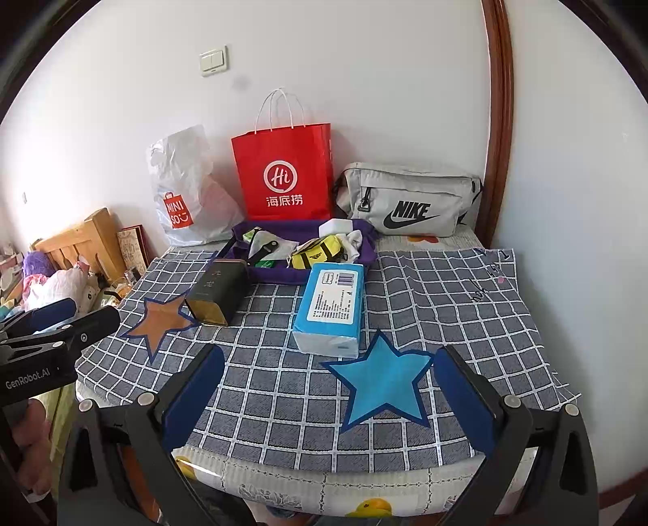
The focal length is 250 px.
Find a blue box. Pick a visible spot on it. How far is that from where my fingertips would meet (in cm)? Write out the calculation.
Where the fingertips would meet: pixel (331, 344), depth ≈ 12.9 cm
Blue box: pixel (327, 322), depth ≈ 33.8 cm
Ahead = object depth - fingertip depth = 33.8 - 12.9 = 20.9 cm
Right of the fingertips ≈ -0.4 cm
Down from the fingertips ≈ 2.8 cm
Distance = sqrt(ahead^2 + right^2 + down^2) = sqrt(20.9^2 + (-0.4)^2 + 2.8^2) = 21.1 cm
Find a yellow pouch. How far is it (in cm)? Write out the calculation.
Pixel: (325, 249)
Edge pixels: (291, 260), (341, 245)
Span in the image = sqrt((341 - 291)^2 + (260 - 245)^2) = 52 px
Actual span ≈ 11.1 cm
Depth = focal length * actual span / span in the image = 250 * 11.1 / 52 = 53.4 cm
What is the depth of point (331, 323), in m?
0.335
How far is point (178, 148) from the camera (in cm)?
44.9
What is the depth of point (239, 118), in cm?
57.4
